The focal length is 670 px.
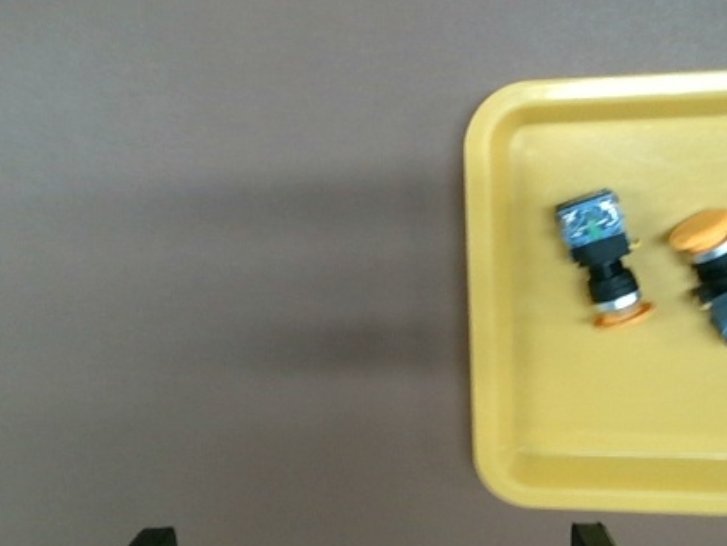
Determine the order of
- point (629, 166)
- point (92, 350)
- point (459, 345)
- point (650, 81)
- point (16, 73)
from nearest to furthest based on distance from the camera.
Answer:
point (650, 81), point (629, 166), point (459, 345), point (16, 73), point (92, 350)

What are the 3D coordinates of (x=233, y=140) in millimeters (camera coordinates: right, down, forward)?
(-82, -85, 437)

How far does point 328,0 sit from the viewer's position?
403 millimetres

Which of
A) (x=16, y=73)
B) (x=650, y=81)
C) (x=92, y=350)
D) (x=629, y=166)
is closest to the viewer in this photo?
(x=650, y=81)

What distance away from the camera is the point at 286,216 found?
44.0 centimetres

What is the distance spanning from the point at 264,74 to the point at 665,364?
31.0 centimetres

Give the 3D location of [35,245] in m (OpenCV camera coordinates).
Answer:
(-0.230, -0.019, 0.488)

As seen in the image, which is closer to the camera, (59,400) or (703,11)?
(703,11)

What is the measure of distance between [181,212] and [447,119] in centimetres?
18.7

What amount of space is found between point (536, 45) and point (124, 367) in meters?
0.356

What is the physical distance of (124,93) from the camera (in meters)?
0.446

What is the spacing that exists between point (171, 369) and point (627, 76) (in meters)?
0.359

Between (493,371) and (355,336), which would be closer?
(493,371)

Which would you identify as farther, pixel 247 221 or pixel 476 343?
pixel 247 221

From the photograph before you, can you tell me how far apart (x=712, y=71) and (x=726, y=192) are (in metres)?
0.071

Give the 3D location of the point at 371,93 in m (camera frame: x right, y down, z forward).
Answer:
(0.005, -0.109, 0.409)

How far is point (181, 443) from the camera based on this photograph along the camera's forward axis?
1.639 feet

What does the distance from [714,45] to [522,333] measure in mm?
200

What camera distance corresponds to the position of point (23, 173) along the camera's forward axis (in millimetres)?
477

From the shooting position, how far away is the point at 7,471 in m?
0.542

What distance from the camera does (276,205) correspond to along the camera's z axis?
0.440m

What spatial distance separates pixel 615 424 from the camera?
421 millimetres

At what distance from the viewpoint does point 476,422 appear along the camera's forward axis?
41.4cm
